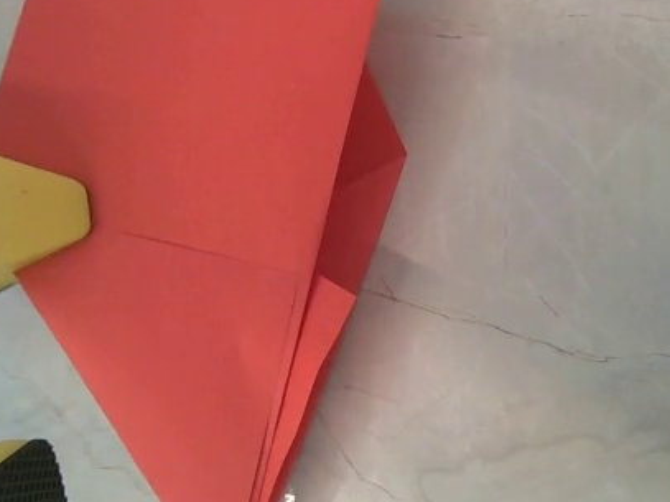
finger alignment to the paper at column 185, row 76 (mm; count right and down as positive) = -48, -34
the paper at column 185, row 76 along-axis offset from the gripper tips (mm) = 100
